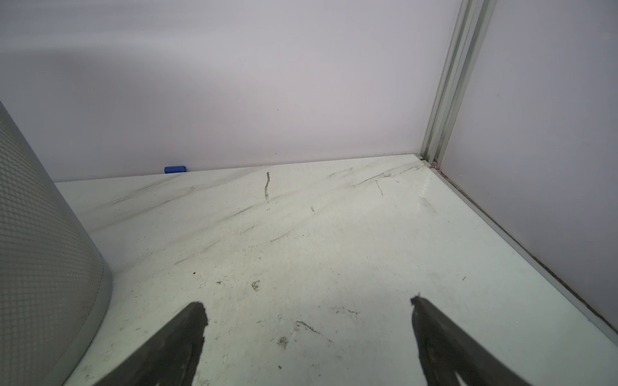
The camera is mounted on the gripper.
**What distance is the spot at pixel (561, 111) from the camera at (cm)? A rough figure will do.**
The camera is 24 cm from the spot at pixel (561, 111).

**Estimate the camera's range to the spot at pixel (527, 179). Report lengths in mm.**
Somewhere near 285 mm.

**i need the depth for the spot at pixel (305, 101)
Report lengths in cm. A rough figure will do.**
Estimated at 38 cm.

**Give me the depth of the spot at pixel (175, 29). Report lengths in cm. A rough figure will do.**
Somewhere near 31 cm.

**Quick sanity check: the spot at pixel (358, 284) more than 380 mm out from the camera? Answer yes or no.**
no

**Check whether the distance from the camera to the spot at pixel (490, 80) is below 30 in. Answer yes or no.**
yes

